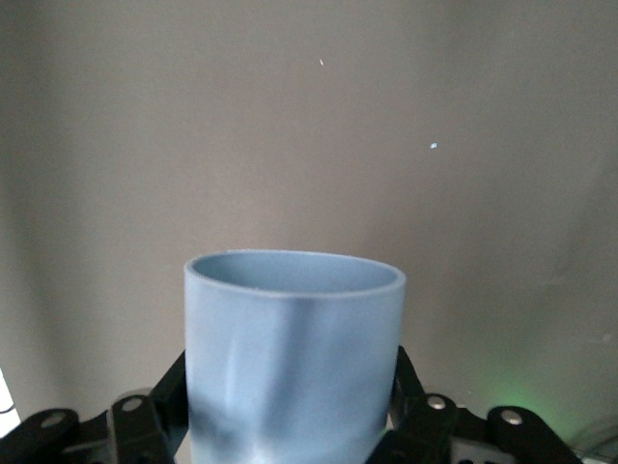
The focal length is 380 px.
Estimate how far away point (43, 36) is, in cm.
39.9
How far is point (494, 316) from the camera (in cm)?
54.7
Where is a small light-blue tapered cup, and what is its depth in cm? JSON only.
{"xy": [293, 333], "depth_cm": 10.2}
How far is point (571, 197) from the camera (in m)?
0.458
